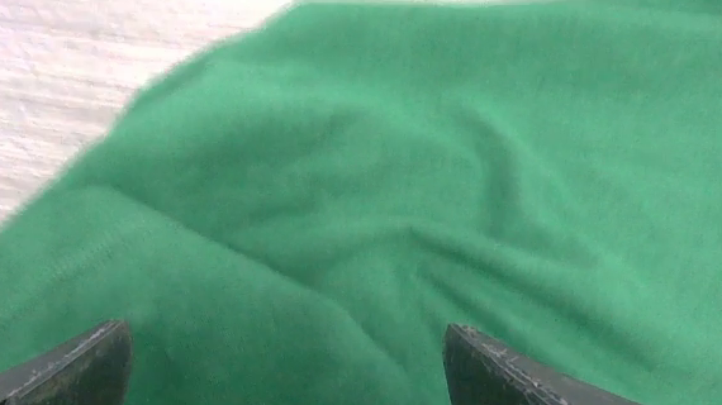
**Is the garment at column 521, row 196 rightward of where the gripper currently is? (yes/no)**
Yes

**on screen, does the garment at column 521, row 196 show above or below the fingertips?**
Above

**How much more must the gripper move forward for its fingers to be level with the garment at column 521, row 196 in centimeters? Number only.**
6.6

